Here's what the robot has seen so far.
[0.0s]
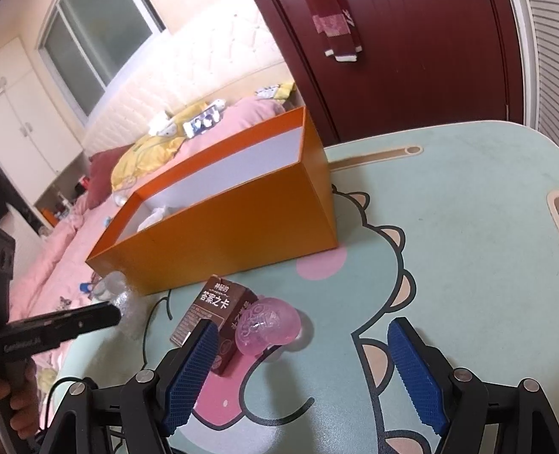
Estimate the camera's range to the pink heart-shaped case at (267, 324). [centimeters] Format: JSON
{"value_cm": 13.4}
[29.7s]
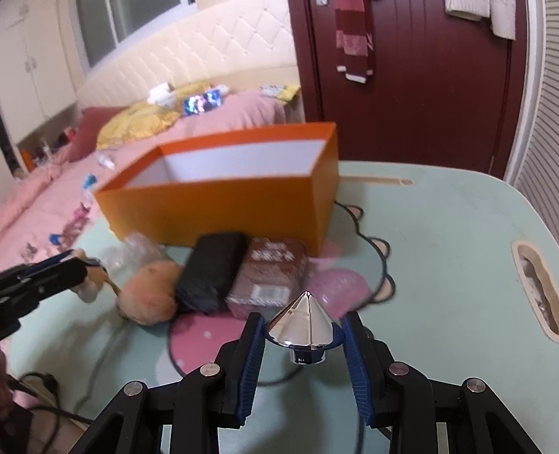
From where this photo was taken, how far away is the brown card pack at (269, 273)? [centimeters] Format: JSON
{"value_cm": 16.3}
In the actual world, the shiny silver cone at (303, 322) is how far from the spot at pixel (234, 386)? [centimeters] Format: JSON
{"value_cm": 4.2}
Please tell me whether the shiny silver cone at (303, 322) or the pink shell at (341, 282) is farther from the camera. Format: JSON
{"value": "pink shell"}
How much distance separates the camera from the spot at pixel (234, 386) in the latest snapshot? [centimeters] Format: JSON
{"value_cm": 6.5}
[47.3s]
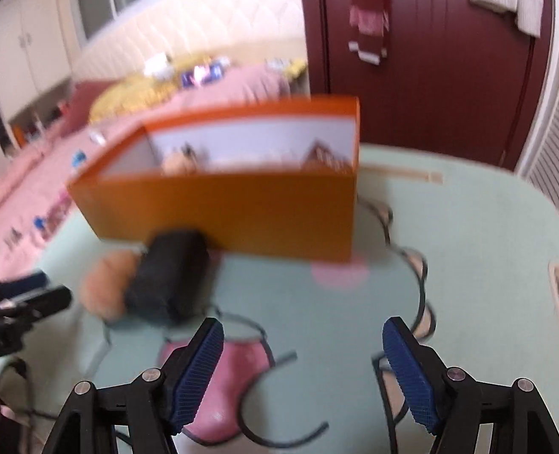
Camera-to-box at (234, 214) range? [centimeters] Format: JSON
{"value_cm": 14.6}
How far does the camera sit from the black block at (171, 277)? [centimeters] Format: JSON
{"value_cm": 13.5}
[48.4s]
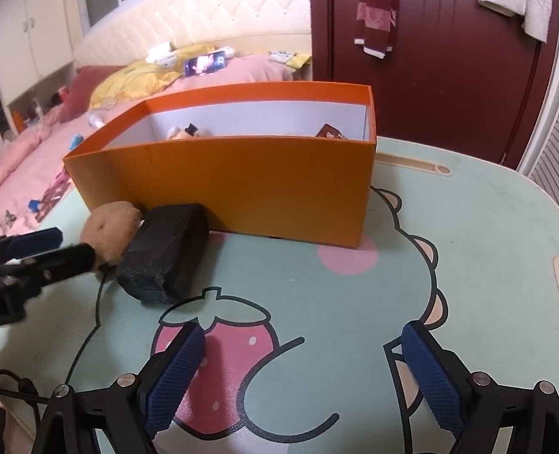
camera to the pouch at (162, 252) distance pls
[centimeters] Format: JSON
{"value_cm": 12.5}
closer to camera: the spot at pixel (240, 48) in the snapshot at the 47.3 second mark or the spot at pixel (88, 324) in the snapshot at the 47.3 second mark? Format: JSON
{"value": "spot at pixel (88, 324) in the snapshot at the 47.3 second mark"}
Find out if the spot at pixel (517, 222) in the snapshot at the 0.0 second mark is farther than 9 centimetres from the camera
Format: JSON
{"value": true}
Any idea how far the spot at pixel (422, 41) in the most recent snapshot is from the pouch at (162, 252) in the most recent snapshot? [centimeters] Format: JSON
{"value_cm": 87.7}
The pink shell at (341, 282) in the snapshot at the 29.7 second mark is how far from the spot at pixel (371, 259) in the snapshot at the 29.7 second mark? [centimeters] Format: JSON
{"value_cm": 4.5}
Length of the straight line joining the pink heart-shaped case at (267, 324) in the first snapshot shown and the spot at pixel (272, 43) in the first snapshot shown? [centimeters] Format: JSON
{"value_cm": 94.0}
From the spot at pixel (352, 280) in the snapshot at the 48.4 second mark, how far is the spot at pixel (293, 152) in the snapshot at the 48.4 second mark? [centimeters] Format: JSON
{"value_cm": 7.4}
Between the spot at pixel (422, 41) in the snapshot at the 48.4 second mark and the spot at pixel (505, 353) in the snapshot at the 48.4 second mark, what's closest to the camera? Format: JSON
{"value": "spot at pixel (505, 353) in the snapshot at the 48.4 second mark"}
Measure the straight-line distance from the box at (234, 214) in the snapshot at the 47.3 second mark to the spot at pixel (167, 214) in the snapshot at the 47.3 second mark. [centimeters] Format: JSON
{"value_cm": 5.1}
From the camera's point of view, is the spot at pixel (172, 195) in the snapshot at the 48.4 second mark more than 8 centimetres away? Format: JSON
{"value": true}
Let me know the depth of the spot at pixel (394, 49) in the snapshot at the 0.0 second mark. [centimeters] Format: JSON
{"value_cm": 62.5}
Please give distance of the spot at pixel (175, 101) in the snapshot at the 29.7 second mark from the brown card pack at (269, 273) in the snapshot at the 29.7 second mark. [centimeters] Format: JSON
{"value_cm": 98.3}
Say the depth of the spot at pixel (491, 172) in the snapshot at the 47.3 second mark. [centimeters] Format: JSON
{"value_cm": 22.0}
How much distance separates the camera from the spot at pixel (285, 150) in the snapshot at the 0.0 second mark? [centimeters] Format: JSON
{"value_cm": 25.8}
